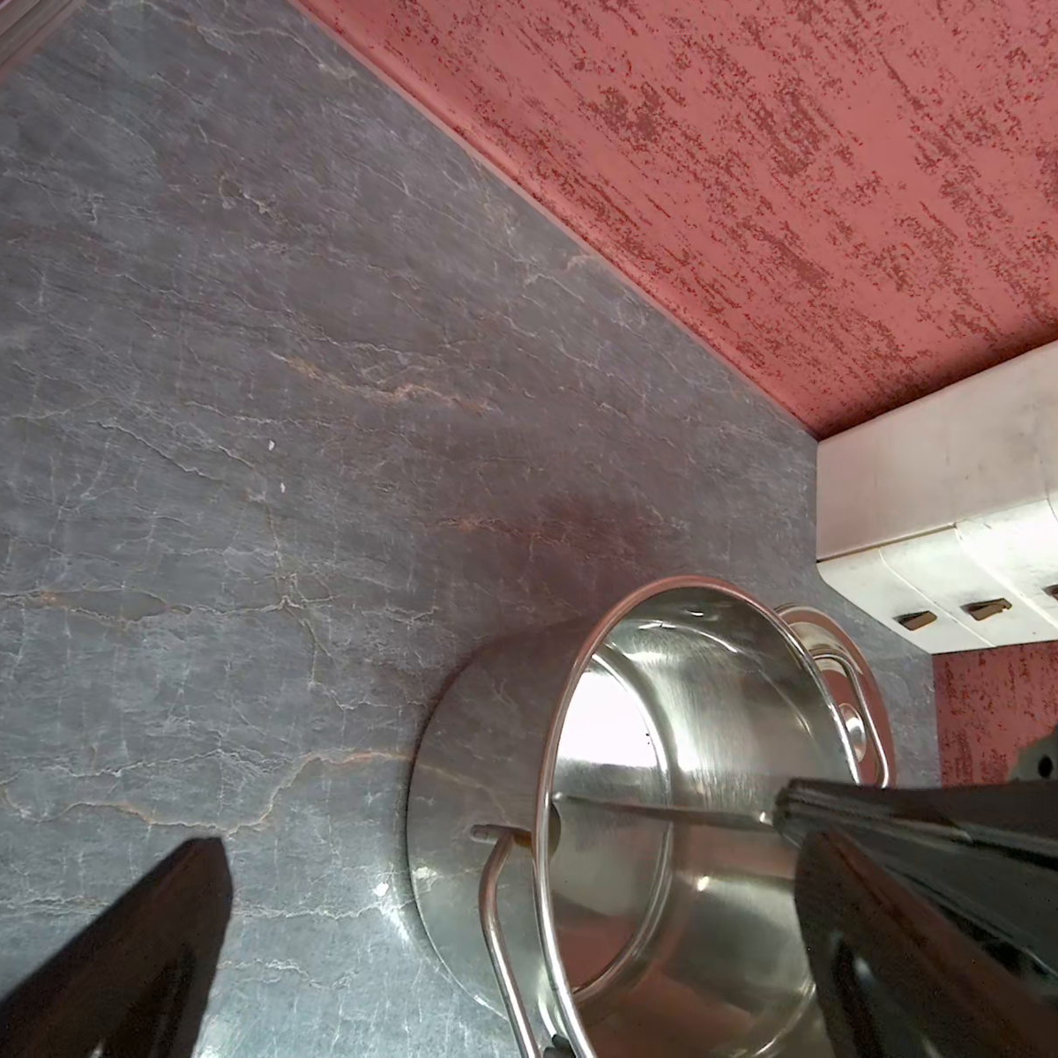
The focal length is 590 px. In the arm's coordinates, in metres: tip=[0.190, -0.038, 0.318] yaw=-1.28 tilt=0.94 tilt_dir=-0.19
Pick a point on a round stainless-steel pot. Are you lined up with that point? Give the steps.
Round stainless-steel pot: pixel (616, 743)
Spot straight below the gripper: (227, 780)
Gap right in the picture: about 0.297 m
Gap up in the picture: about 0.018 m
Picture right, in the arm's axes = (cos(yaw), sin(yaw)) = (cos(-1.28), sin(-1.28)) = (0.287, -0.958)
Picture up, in the arm's axes = (-sin(yaw), cos(yaw)) = (0.958, 0.287)
Move = gap right * picture right + gap up * picture up = 0.297 * (0.287, -0.958) + 0.018 * (0.958, 0.287) = (0.102, -0.279) m
Target = tip + move = (0.190, -0.038) + (0.102, -0.279) = (0.292, -0.317) m
Length of the move = sqrt(0.102^2 + (-0.279)^2) = 0.297 m
Lined up (within 0.02 m)? 0.297 >= 0.02, so no
